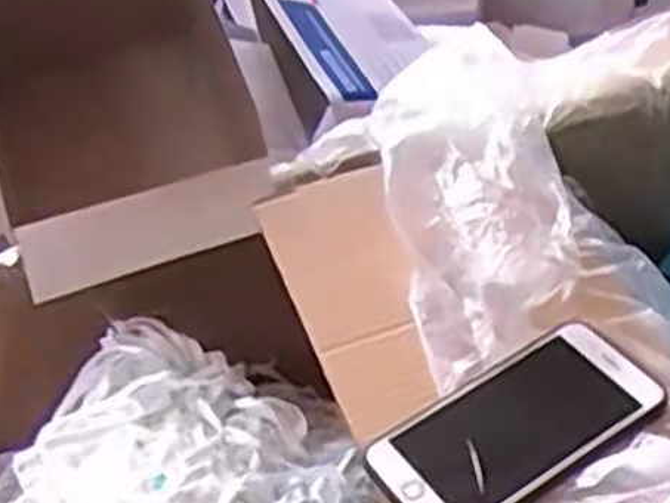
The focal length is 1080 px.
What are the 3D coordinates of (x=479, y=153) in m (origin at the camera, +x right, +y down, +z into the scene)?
(0.094, -0.064, 0.698)

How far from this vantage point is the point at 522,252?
638 millimetres

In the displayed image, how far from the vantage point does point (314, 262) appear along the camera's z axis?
775 mm

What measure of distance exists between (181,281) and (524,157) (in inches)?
10.22

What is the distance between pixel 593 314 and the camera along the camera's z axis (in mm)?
647

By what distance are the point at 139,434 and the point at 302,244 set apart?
190 mm

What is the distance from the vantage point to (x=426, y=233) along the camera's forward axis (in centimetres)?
69.3

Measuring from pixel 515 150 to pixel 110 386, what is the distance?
311mm

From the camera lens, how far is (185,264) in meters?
0.769

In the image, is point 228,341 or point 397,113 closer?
point 397,113

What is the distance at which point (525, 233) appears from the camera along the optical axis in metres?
0.654

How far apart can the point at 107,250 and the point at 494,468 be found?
340mm

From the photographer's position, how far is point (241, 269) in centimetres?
78.8

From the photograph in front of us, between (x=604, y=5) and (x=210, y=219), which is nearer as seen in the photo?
(x=210, y=219)

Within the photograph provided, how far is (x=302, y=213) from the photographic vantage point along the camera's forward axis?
0.778 m

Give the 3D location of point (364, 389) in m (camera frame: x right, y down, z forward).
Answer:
(0.018, 0.085, 0.668)

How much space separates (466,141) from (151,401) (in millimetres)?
264

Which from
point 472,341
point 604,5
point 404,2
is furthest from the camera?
point 604,5

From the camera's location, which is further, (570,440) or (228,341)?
(228,341)

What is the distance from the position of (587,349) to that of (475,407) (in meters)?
0.077

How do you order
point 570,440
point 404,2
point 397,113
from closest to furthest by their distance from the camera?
1. point 570,440
2. point 397,113
3. point 404,2

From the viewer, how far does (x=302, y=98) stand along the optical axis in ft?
3.921

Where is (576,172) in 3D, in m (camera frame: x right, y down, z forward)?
(0.190, -0.062, 0.841)
